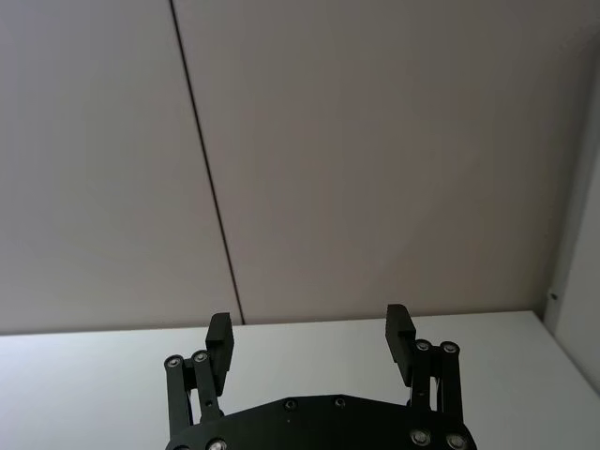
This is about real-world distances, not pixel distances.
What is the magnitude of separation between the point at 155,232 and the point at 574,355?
553mm

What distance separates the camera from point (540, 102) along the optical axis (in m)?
0.395

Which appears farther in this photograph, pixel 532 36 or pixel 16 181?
pixel 16 181

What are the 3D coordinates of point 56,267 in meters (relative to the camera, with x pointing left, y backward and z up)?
(0.366, -0.554, -0.064)

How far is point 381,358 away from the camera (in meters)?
0.476

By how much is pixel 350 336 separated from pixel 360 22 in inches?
15.43

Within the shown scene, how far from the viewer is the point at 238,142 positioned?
1.465ft

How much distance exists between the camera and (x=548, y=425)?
0.371m

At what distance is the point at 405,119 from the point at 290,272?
253 millimetres

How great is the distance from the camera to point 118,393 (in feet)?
1.559

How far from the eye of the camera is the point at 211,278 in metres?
0.541

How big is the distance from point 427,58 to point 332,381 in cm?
38.5

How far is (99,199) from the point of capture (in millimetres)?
496

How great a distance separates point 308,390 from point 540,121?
407 millimetres

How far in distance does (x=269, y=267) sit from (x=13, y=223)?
1.222ft

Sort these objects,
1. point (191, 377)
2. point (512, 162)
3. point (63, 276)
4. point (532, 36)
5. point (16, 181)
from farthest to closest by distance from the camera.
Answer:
point (63, 276)
point (16, 181)
point (512, 162)
point (532, 36)
point (191, 377)

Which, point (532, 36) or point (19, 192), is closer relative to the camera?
point (532, 36)

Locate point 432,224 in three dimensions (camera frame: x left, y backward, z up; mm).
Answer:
(-172, -473, 1)

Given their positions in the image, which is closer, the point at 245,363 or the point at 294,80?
the point at 294,80

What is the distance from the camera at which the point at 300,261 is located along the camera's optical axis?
0.515 metres

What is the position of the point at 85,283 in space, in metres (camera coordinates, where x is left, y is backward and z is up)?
(0.326, -0.563, -0.089)

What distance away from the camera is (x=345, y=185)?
459mm

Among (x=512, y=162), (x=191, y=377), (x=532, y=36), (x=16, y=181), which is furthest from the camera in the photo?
(x=16, y=181)
